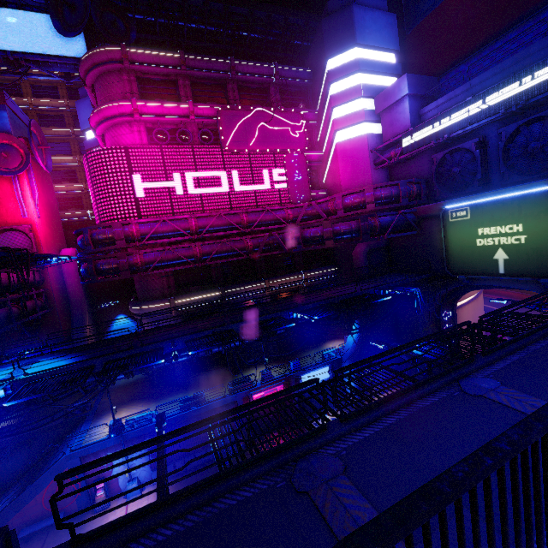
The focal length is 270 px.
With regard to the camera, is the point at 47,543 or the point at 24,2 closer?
the point at 47,543

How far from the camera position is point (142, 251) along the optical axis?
23.6 metres

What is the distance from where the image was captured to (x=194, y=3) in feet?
105

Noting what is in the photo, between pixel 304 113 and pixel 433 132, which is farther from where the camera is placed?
pixel 304 113

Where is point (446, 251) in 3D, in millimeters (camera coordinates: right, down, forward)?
(13991, -1840, 22219)

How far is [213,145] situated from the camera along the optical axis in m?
29.3

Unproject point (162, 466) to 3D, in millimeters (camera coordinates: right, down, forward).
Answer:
(-2420, 4163, 5934)

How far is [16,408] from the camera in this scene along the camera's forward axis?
1464 centimetres

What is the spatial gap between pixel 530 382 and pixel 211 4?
45.2 metres

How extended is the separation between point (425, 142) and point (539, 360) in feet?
70.4

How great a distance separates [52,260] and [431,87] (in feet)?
127

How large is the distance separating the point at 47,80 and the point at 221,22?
33.2 meters

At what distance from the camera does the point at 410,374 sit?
92.8 ft

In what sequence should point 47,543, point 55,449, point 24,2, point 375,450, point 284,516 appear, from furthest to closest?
point 24,2, point 55,449, point 47,543, point 375,450, point 284,516

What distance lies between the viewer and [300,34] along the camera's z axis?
38562 mm

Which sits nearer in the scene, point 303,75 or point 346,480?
point 346,480

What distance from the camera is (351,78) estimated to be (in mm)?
29391

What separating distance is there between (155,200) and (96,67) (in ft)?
43.0

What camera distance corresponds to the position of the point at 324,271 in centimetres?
3381

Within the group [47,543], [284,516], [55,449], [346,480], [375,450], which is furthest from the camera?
[55,449]

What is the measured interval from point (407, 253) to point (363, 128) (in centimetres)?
1447

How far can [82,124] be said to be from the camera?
36.9 m

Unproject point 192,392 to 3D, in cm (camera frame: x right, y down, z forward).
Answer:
(-801, 1162, 2684)
